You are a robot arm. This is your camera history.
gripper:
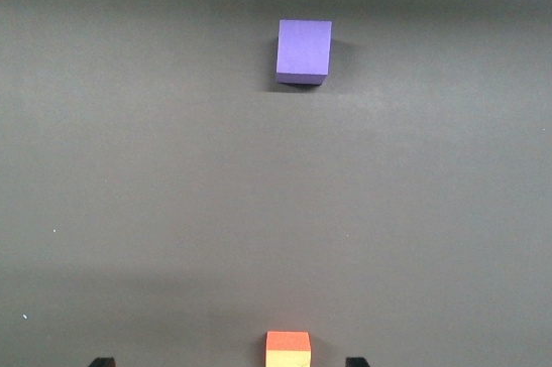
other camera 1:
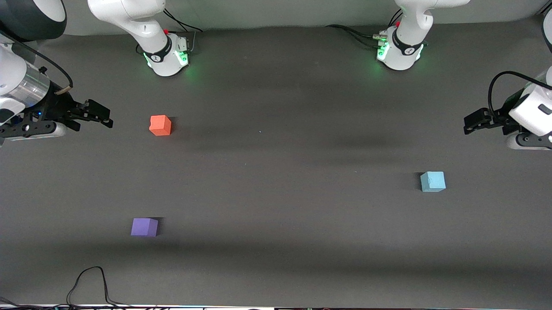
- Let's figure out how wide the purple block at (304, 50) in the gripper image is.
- 0.063 meters.
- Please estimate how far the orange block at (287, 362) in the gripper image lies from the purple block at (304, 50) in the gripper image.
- 0.396 meters.
